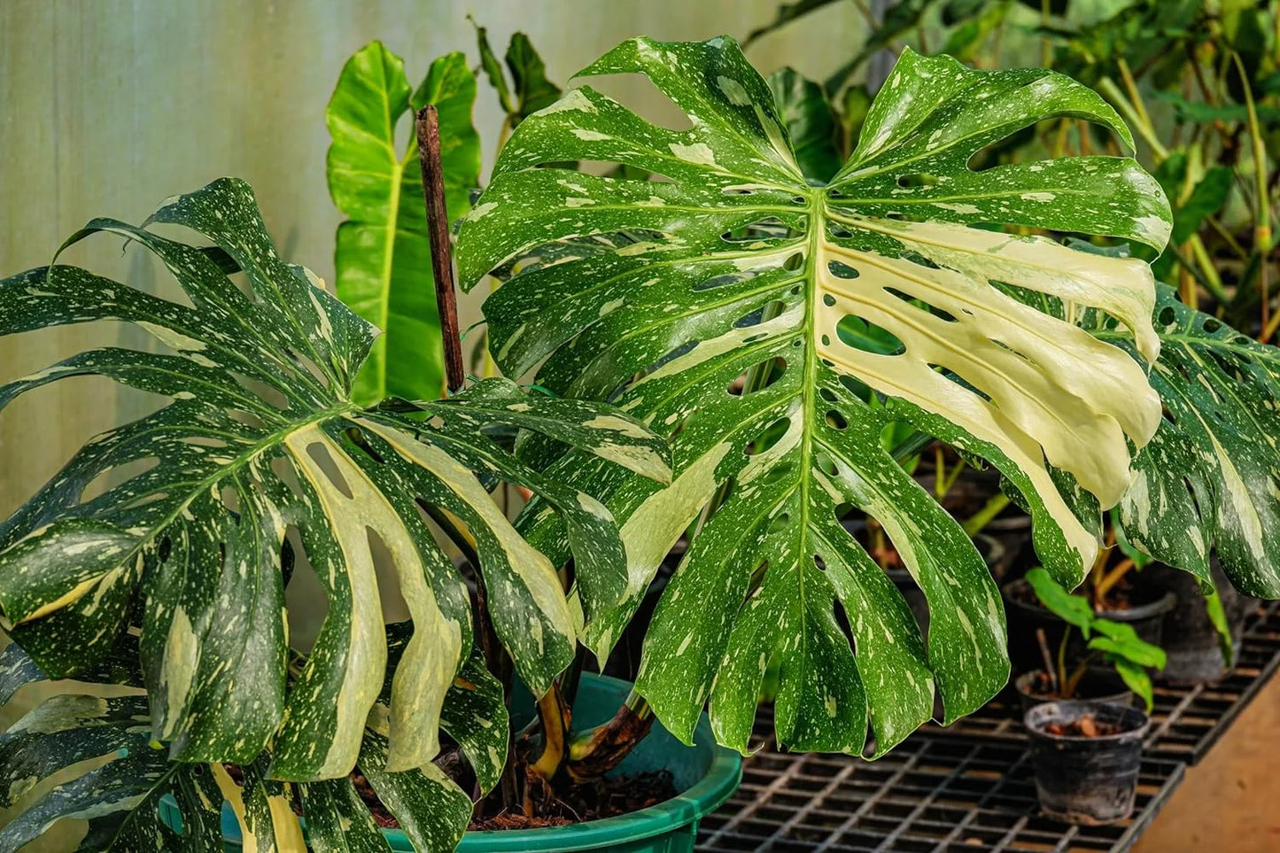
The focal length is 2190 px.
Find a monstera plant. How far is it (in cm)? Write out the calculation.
Pixel: (849, 364)
Edges: (465, 223), (1271, 537)
Size in the image = √((1271 - 465)² + (537 - 223)²) = 865 px
Actual size ≈ 50.4 cm
Depth = focal length × actual size / size in the image = 2190 × 50.4 / 865 = 127.6 cm
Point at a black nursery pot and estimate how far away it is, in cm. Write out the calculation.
Pixel: (1055, 625)
Edges: (1009, 629), (1173, 608)
Size in the image = √((1173 - 1009)² + (629 - 608)²) = 165 px
Actual size ≈ 16.3 cm
Depth = focal length × actual size / size in the image = 2190 × 16.3 / 165 = 216.3 cm
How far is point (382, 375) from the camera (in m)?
1.732
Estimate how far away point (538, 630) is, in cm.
112.5
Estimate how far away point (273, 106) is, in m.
1.761
